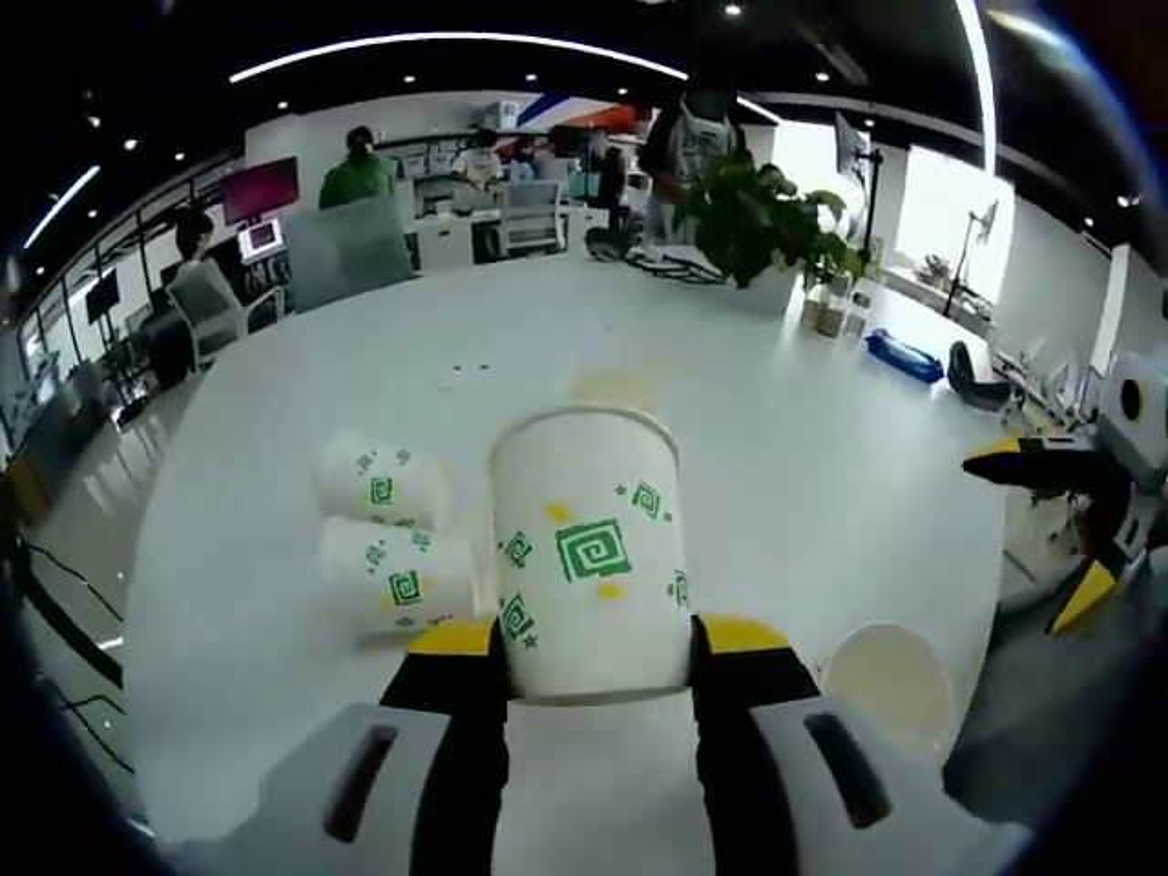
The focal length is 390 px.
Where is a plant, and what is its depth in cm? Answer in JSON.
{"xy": [756, 223], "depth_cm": 53.7}
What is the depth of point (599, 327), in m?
0.566
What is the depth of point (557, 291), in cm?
72.7
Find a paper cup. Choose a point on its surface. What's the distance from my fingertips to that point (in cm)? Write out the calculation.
Where the fingertips would meet: pixel (586, 584), depth: about 12.4 cm
Paper cup: pixel (594, 592), depth: about 8.4 cm
Forward = object depth - fingertip depth = 8.4 - 12.4 = -4.0 cm
Right of the fingertips: about 0.3 cm
Down from the fingertips: about -1.4 cm
Total distance = sqrt(forward^2 + right^2 + down^2) = sqrt((-4.0)^2 + 0.3^2 + (-1.4)^2) = 4.2 cm
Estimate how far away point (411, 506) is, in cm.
22.3
